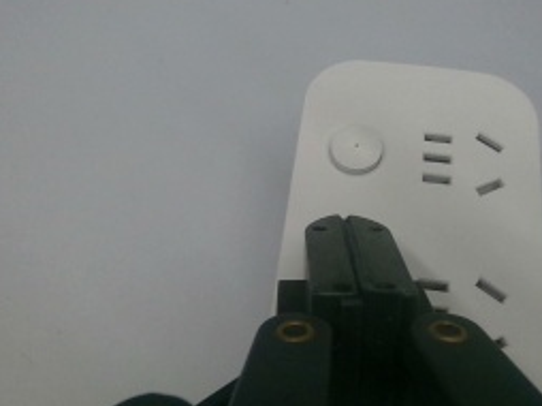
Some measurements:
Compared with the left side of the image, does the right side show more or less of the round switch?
More
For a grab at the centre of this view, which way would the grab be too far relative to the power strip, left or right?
Left
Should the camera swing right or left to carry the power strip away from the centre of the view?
Left
